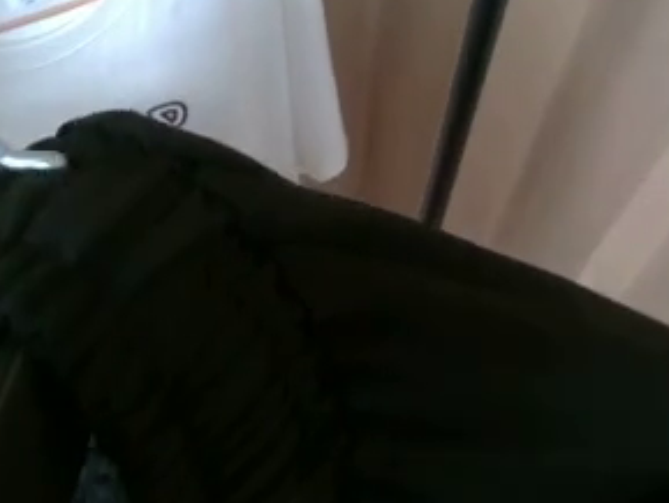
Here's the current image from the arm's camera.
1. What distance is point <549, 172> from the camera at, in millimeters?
919 millimeters
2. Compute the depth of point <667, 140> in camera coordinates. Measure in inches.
31.0 inches
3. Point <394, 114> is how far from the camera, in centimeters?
88.4 centimeters
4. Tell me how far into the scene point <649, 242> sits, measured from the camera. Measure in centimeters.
94.0 centimeters
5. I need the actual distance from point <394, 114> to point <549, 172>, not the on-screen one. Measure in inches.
8.2 inches
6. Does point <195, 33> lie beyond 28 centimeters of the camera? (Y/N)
Y
